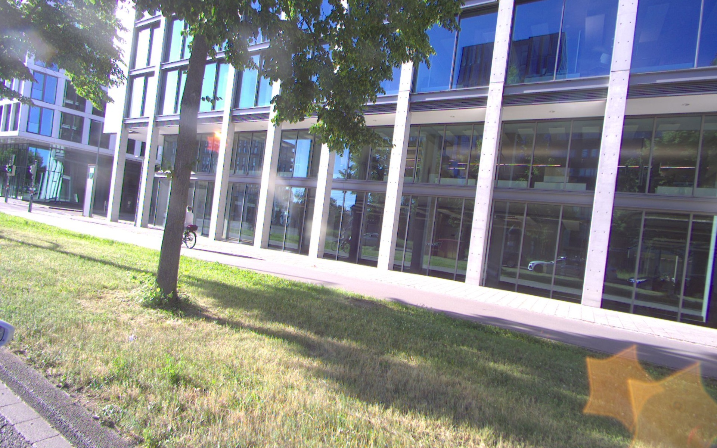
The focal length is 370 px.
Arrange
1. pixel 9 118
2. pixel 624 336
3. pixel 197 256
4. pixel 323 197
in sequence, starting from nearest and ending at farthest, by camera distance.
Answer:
pixel 624 336, pixel 197 256, pixel 323 197, pixel 9 118

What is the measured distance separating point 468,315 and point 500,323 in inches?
28.2

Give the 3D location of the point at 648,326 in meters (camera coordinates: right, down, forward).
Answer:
(7.50, 2.31, 9.59)

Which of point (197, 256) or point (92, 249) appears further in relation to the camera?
point (197, 256)

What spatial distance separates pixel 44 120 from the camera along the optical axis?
3953 centimetres

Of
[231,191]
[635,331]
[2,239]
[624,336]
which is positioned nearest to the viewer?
[624,336]

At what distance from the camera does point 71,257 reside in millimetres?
8420

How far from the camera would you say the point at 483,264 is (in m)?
13.6

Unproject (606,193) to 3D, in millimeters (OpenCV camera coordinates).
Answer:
(7777, -1229, 11631)

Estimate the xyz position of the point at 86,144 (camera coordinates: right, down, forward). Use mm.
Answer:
(-31233, -9870, 42133)

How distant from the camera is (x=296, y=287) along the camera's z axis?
9.27 m

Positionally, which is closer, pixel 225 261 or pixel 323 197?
pixel 225 261

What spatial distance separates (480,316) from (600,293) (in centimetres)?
581

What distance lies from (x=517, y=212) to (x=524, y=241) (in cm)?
1077

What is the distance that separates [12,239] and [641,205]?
19.4 meters

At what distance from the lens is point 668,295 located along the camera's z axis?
2194 cm

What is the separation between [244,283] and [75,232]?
13.4 m

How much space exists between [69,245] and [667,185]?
29.4m

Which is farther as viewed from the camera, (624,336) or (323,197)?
(323,197)

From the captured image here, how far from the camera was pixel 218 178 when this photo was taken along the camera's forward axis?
2117cm

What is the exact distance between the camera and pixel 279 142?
1964 centimetres

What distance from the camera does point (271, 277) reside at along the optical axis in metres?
10.3

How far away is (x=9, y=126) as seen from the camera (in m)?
39.2
